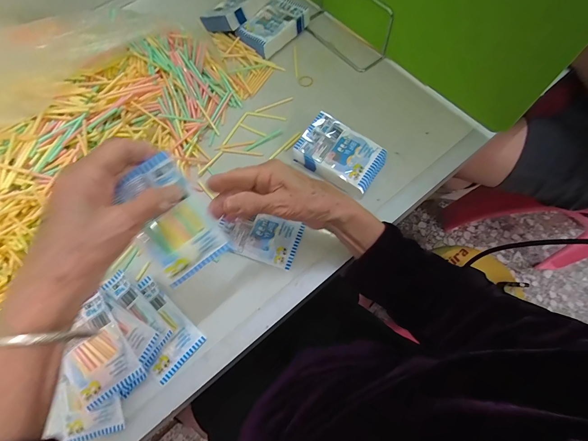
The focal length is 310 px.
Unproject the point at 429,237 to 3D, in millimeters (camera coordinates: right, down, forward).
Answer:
(401, 50, 915)

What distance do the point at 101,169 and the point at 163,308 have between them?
19.4 centimetres

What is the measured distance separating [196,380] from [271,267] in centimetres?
14.5

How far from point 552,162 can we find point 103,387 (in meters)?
0.726

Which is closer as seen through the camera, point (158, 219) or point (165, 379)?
point (158, 219)

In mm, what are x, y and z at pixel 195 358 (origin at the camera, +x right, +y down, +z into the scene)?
(-108, 151, 339)

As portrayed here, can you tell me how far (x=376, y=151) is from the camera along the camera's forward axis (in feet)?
1.317

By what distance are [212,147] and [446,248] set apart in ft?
1.920

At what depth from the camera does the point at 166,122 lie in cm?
43.2

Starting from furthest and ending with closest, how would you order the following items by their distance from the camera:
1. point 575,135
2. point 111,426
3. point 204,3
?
point 204,3, point 575,135, point 111,426

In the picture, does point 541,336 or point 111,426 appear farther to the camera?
point 111,426

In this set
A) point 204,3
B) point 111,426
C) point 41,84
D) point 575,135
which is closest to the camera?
point 111,426

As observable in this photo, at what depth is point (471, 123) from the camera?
42.8 centimetres

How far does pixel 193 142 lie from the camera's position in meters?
0.426

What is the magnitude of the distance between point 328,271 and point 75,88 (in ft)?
1.287

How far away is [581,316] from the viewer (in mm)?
814

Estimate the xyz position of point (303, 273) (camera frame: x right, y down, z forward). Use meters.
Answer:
(0.011, 0.063, 0.369)

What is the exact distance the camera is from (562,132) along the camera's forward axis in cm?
51.1

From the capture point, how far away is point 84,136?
0.376m

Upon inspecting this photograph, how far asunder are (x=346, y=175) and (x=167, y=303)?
10.33 inches

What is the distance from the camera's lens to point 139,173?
9.55 inches

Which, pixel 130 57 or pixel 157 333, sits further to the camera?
pixel 130 57

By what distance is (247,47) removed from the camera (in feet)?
1.605
